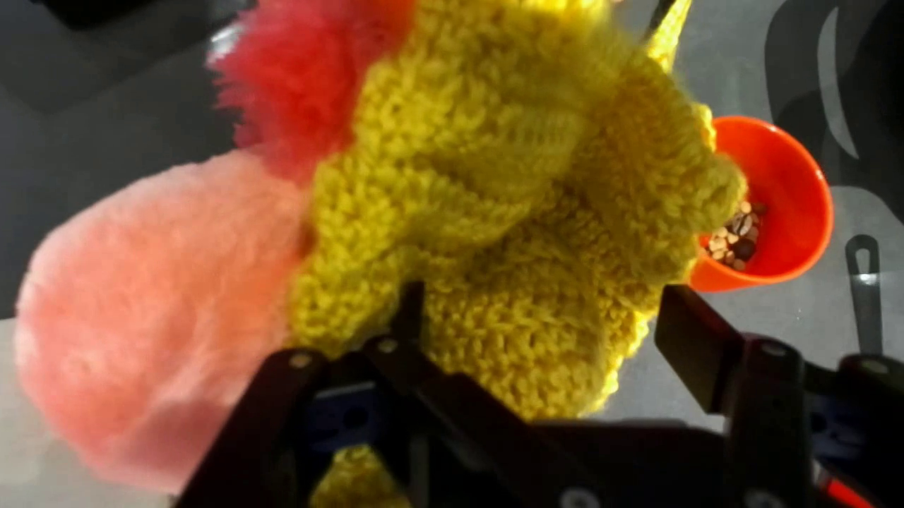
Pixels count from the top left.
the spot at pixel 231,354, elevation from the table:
75 mm
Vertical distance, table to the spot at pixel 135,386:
73 mm
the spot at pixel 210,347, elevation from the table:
74 mm
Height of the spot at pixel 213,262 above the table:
71 mm
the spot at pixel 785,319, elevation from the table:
0 mm
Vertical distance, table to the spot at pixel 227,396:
75 mm
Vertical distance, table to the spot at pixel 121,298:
71 mm
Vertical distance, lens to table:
195 mm
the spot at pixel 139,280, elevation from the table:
70 mm
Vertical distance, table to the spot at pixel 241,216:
67 mm
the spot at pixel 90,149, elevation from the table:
0 mm
